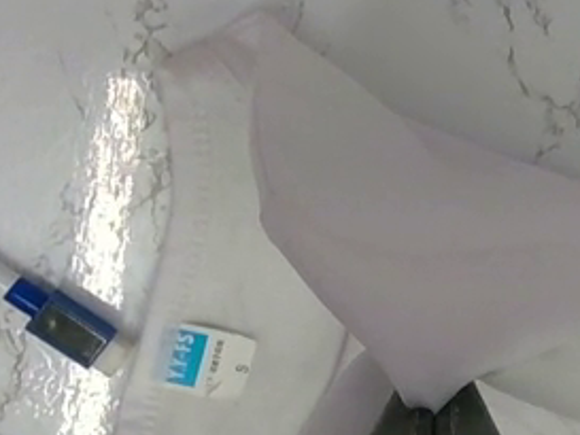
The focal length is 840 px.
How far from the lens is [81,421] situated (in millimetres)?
292

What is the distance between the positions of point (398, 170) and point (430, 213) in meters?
0.017

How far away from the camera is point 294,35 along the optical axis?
0.267 meters

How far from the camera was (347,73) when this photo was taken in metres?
0.270

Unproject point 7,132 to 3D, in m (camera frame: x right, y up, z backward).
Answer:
(-0.083, 0.025, -0.272)

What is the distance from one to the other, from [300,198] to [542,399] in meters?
0.110

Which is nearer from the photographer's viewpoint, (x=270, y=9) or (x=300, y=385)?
(x=270, y=9)

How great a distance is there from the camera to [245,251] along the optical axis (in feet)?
0.923

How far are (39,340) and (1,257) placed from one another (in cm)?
2.9

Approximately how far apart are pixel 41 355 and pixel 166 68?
0.102 metres

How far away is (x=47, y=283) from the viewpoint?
0.924 feet

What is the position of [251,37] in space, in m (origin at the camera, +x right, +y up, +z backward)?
(-0.010, 0.054, -0.264)

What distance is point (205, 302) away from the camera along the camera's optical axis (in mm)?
285

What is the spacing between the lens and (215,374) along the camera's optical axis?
290mm

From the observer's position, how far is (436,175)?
264 mm

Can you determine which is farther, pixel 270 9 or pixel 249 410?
pixel 249 410

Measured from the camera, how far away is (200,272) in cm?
28.3

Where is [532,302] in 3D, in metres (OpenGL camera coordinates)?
(0.077, -0.027, -0.257)

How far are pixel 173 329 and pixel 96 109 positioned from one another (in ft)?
0.244

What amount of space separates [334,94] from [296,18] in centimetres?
2.7
